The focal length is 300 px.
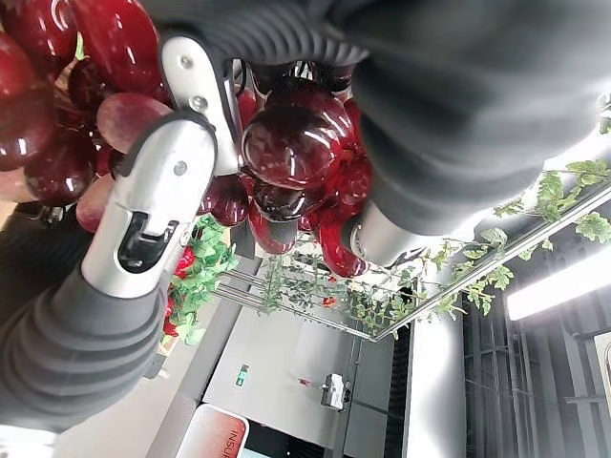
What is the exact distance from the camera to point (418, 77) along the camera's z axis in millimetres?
52

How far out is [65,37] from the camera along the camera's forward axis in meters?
0.106

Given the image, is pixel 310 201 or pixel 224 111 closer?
pixel 224 111

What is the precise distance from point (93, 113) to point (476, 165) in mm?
137

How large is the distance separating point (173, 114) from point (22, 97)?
0.202ft

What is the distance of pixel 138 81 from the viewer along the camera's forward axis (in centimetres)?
11.1

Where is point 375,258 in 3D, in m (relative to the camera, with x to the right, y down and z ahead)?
(0.022, 0.005, 0.101)

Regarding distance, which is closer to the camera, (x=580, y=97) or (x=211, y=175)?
(x=580, y=97)

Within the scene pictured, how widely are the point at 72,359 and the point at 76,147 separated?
81 mm

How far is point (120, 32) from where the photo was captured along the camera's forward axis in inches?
3.96

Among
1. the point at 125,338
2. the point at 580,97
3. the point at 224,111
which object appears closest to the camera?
the point at 580,97

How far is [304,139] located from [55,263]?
12.3 centimetres

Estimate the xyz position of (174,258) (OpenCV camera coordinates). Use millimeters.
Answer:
(-52, 5, 112)

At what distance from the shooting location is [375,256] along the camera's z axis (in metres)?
0.100

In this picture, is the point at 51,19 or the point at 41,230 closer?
the point at 51,19

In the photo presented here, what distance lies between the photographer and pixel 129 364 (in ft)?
0.395

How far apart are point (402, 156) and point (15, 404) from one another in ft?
0.533

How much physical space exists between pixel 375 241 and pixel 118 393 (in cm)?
12.5

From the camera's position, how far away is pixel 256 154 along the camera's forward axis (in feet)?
0.324

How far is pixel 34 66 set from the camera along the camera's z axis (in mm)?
104

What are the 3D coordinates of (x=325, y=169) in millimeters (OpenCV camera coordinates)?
(5, -26, 103)

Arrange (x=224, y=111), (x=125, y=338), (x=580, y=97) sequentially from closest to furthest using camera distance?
(x=580, y=97) < (x=224, y=111) < (x=125, y=338)

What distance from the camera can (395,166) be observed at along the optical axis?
0.067 metres
